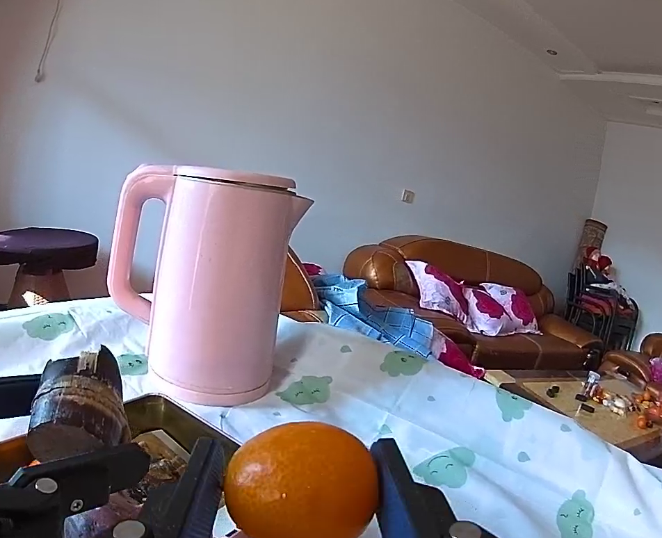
<question>Estimate how far from the lens pixel (458, 138) is. Tell me briefly.</question>
<answer>Around 314 cm.</answer>
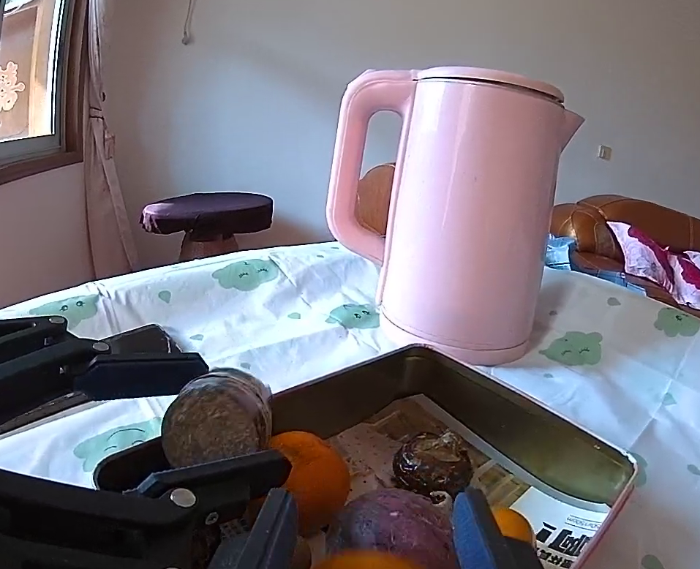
<question>Estimate how far from the lens pixel (107, 243) is. Tell me briefly.</question>
<answer>Around 204 cm.</answer>
